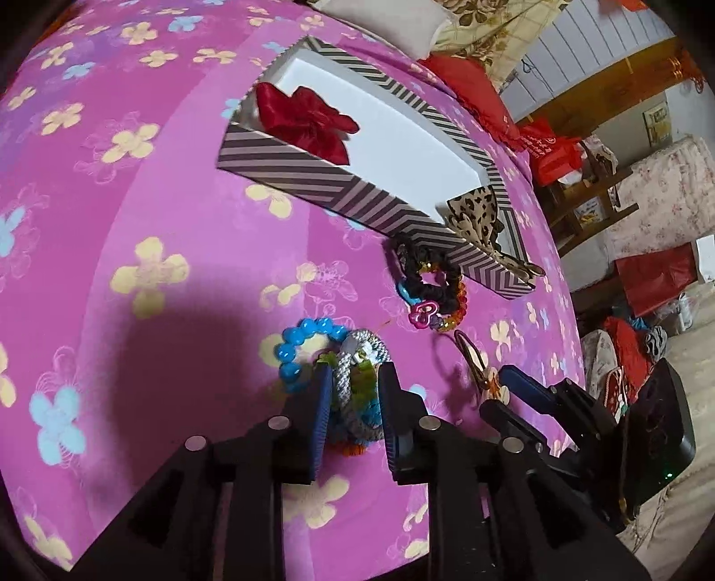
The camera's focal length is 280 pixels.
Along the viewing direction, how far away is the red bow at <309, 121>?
6.4 inches.

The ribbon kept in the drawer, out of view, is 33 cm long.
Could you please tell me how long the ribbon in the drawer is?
The ribbon in the drawer is 33 cm long.

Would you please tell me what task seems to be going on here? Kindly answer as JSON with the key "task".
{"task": "picking up hair ties and bracelets, apparently to sort them into a box"}

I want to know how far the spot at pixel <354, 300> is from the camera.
6.5 inches.

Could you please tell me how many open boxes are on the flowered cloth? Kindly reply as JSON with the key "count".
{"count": 1}

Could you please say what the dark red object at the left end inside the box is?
It is a dark red fabric bow or scrunchie.

